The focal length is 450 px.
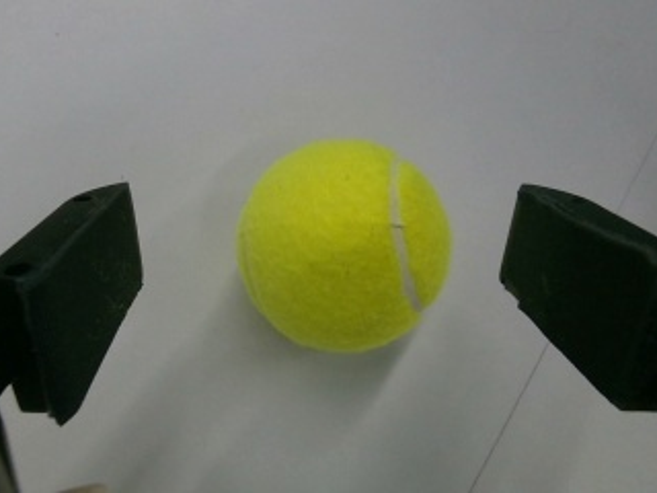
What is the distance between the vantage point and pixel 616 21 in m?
0.299

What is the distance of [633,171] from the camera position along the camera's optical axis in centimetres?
24.1

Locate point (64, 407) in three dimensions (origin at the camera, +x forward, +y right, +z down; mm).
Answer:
(70, -44, 27)

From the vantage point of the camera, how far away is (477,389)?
6.63 inches

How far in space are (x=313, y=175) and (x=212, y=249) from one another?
6.6cm

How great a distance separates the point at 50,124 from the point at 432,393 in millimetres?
185

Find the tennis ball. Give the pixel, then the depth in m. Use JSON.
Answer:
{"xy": [345, 245], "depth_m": 0.113}

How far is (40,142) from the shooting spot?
0.561 feet

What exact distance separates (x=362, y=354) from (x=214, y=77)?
142 mm

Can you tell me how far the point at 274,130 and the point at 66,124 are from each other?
0.287ft

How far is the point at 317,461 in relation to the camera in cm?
14.5

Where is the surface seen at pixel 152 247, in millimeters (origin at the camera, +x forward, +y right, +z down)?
(163, -66, 0)

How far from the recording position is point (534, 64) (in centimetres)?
26.1

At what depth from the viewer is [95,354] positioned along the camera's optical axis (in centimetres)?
7.8

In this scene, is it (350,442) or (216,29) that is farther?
(216,29)

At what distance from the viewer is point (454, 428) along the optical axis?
16.0 cm

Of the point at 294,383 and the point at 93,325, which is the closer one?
the point at 93,325

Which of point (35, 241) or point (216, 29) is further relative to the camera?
point (216, 29)
